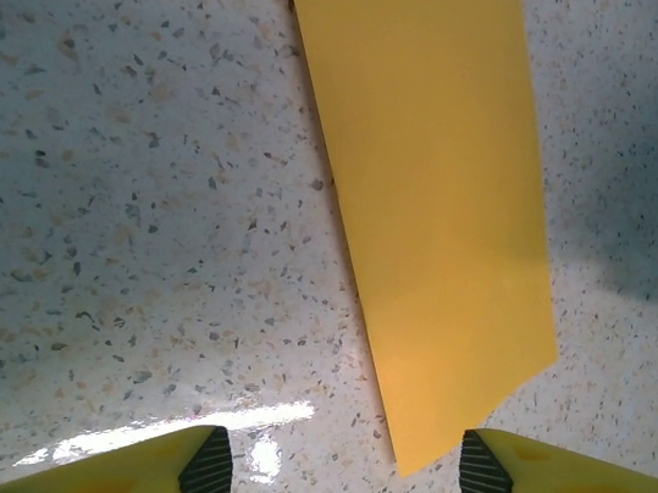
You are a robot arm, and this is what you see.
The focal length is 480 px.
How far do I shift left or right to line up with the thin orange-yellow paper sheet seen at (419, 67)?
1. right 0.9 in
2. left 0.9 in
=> 1
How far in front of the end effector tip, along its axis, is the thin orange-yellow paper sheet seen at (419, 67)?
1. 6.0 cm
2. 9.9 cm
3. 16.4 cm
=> 2
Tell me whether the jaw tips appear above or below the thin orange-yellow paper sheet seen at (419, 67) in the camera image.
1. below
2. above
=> 1
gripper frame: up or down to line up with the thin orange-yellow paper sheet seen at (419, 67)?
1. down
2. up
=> 2
